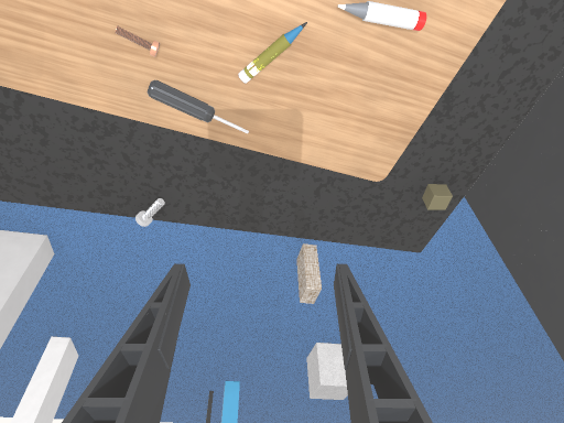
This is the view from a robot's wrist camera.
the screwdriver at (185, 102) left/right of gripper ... left
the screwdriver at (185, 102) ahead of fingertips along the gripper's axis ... 276 mm
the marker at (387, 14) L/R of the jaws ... right
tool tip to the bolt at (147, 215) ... 411 mm
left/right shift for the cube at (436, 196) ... right 224 mm
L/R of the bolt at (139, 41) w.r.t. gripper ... left
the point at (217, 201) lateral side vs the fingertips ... left
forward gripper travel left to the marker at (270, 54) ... 282 mm
